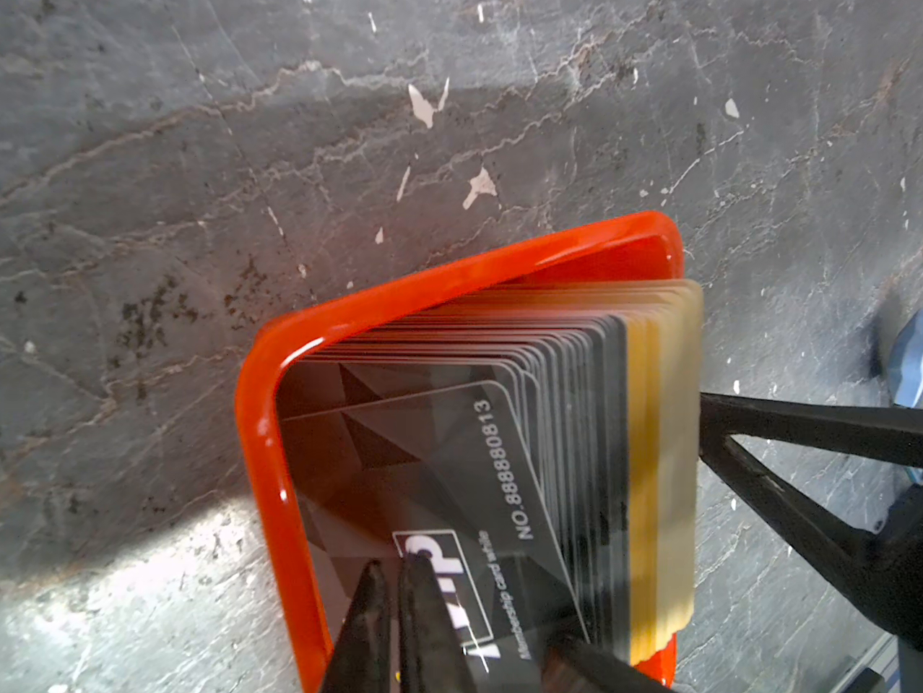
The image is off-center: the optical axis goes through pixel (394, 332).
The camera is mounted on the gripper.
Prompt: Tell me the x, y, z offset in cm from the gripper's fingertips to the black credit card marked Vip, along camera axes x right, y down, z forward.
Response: (0.9, -0.8, 0.2)

